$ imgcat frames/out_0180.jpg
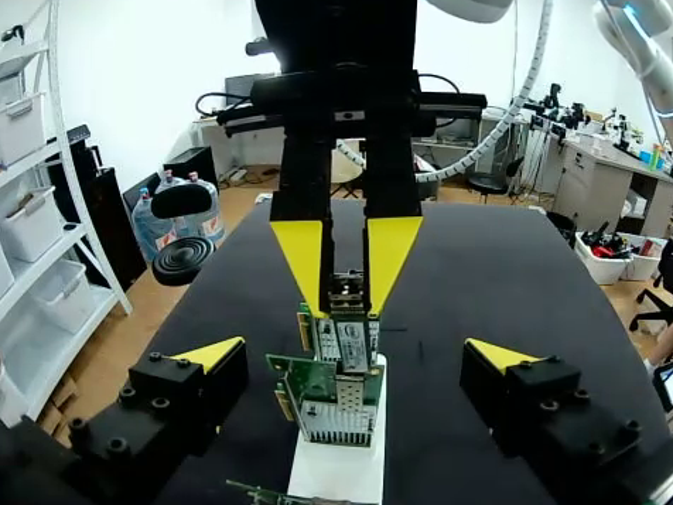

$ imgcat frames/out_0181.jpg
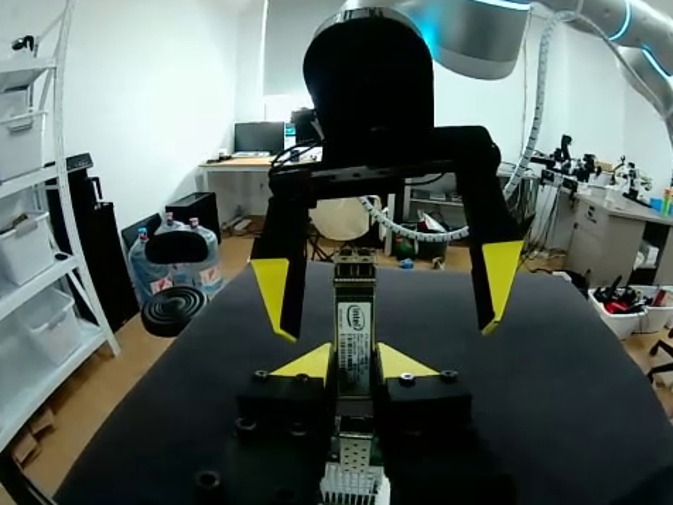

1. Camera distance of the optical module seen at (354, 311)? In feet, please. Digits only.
0.4
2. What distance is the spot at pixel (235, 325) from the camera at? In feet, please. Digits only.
1.4
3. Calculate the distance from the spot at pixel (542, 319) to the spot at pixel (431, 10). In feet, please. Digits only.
1.5
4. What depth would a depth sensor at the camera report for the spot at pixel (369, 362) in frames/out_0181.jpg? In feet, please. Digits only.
0.4
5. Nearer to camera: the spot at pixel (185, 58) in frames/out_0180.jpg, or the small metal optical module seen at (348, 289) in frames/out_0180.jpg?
small metal optical module seen at (348, 289) in frames/out_0180.jpg
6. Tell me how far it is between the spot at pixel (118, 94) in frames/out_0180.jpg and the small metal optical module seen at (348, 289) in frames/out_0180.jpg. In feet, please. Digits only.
7.9
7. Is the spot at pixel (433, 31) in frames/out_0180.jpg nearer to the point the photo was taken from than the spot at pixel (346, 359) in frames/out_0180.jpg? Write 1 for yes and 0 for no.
0
